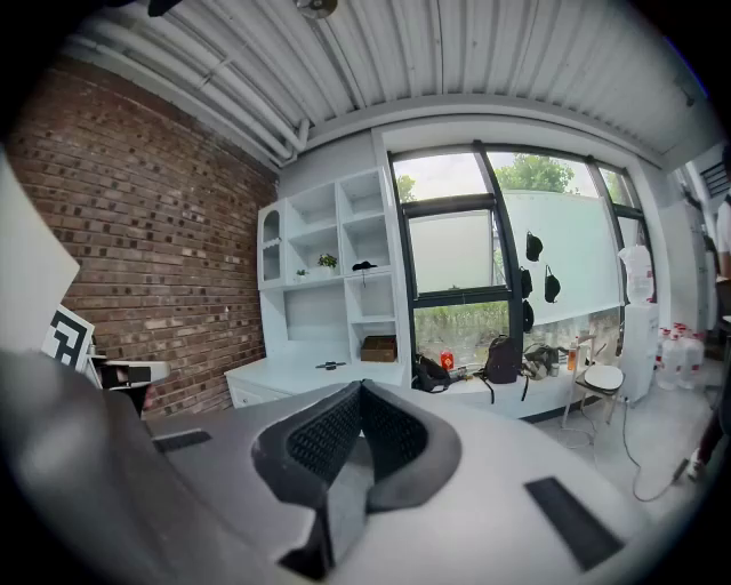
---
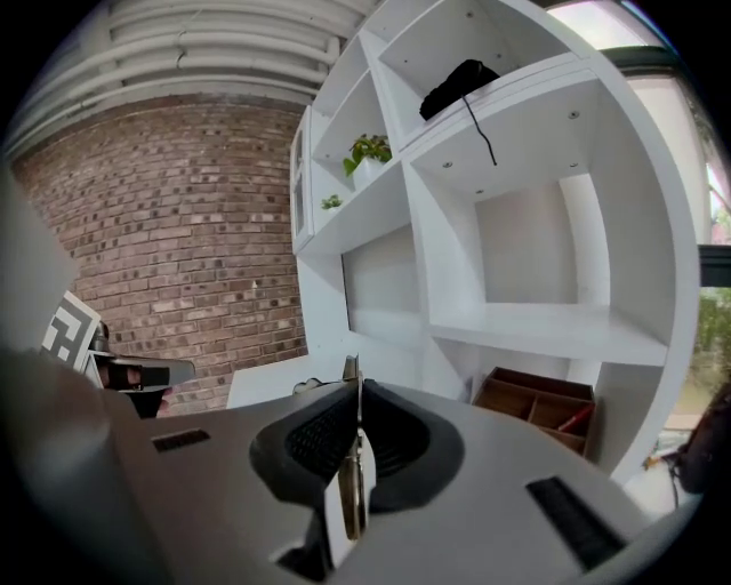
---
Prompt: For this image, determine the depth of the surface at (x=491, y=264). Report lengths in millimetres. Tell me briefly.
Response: It's about 374 mm away.

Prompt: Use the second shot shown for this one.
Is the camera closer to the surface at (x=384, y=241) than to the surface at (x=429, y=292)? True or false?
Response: False.

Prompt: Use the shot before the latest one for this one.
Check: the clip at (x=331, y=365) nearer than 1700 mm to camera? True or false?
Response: True.

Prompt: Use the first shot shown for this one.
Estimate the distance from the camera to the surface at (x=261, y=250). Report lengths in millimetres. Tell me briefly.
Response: It's roughly 1143 mm from the lens.

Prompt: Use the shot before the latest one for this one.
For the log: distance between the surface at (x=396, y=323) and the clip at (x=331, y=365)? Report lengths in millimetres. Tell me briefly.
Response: approx 417 mm

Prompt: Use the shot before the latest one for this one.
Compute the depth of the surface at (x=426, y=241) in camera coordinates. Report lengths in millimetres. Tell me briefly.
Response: It's about 1479 mm away.

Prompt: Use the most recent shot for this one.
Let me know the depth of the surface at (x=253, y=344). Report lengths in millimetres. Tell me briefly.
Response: 775 mm from the camera.

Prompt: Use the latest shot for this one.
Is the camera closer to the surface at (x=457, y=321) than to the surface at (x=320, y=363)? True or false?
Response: True.

